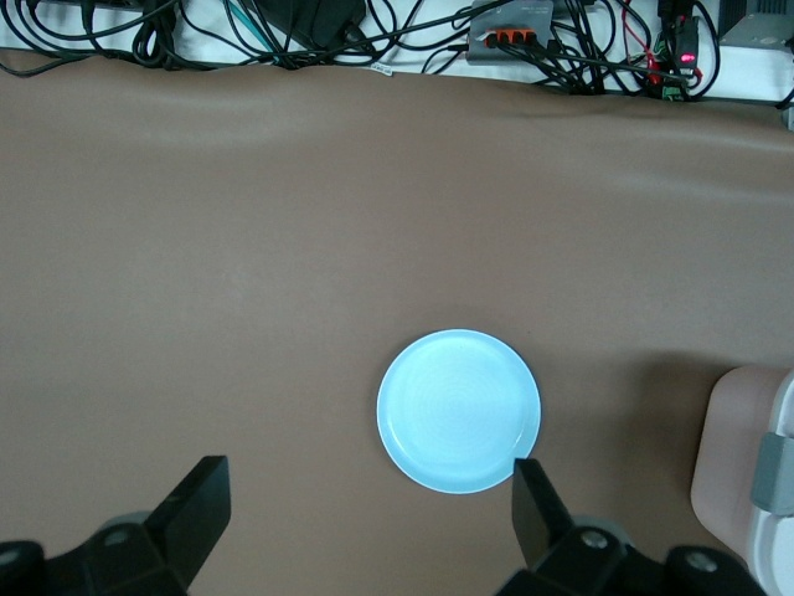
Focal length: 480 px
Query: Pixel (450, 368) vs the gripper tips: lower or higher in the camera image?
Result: higher
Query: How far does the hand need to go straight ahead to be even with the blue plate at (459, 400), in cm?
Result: 39.0 centimeters
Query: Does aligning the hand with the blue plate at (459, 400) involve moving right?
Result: yes
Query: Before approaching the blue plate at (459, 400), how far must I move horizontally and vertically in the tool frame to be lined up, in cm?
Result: right: 7.8 centimeters, down: 8.5 centimeters
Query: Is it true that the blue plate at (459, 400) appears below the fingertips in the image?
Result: no
